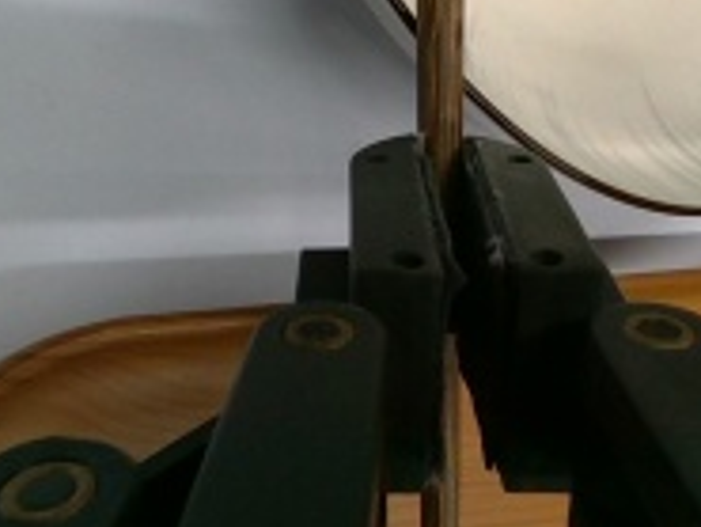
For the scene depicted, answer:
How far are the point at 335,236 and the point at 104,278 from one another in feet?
0.12

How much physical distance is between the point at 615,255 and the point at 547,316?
0.10 meters

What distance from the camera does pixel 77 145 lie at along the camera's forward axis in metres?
0.11

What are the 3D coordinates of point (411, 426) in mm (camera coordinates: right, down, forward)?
(6, 16, 83)

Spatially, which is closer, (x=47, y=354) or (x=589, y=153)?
(x=47, y=354)

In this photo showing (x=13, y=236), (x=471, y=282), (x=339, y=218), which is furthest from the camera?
(x=339, y=218)

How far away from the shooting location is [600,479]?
0.08 meters

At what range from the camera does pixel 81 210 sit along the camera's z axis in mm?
114

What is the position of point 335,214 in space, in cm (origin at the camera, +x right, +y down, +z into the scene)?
(-0.2, -0.8, 13.6)

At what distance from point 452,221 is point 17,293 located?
2.30 inches

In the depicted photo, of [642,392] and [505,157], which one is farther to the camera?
[505,157]

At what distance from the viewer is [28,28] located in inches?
4.19

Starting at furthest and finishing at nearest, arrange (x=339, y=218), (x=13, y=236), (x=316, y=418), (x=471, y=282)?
(x=339, y=218), (x=13, y=236), (x=471, y=282), (x=316, y=418)

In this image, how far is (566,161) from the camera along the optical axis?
0.409ft

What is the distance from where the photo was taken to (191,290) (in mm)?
125

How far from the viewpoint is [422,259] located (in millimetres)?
79

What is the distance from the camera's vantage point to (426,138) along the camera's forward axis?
0.332ft

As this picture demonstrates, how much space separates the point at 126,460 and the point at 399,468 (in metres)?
0.03

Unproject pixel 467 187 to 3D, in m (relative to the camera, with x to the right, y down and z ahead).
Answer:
(0.014, -0.009, 0.096)

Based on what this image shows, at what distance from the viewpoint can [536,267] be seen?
0.253ft

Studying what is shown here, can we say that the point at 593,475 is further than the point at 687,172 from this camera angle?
No
